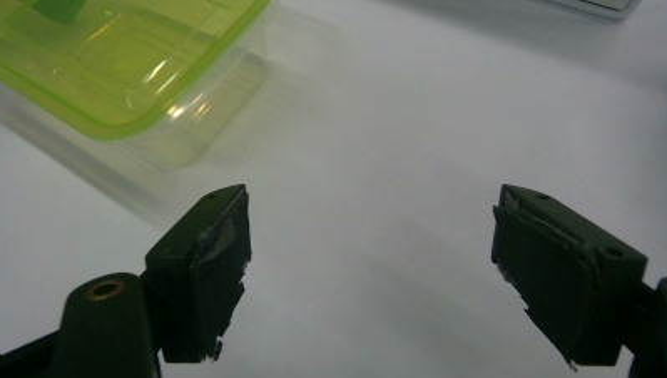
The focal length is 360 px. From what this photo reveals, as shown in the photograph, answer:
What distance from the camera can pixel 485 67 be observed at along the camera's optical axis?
0.199 meters

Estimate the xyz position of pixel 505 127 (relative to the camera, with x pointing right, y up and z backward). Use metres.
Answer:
(0.087, 0.031, -0.181)

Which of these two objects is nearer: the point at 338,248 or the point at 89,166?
the point at 338,248

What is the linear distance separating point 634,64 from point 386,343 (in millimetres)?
195

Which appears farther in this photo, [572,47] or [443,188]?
[572,47]

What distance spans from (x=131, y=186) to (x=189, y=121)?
0.046 meters

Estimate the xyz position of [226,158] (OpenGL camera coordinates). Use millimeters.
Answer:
(-56, 16, -191)

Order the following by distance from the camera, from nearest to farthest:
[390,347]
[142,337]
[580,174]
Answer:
[142,337] < [390,347] < [580,174]

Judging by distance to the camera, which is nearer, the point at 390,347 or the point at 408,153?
the point at 390,347

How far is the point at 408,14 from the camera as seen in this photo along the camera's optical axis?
8.76 inches

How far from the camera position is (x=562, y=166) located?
0.169 meters

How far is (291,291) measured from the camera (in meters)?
0.158

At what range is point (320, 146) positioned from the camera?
0.188 metres

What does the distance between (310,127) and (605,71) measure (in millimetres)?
161

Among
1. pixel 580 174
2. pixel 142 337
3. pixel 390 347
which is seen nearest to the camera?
pixel 142 337

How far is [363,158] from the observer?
18.2cm

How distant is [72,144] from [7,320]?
0.093 metres

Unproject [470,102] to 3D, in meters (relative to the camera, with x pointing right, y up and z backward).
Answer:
(0.072, 0.046, -0.190)

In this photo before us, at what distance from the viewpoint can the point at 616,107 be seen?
17.9cm

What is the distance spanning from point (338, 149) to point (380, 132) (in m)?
0.023

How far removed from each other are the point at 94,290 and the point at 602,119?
8.52 inches

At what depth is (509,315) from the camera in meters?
0.144

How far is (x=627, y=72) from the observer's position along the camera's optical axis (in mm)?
187
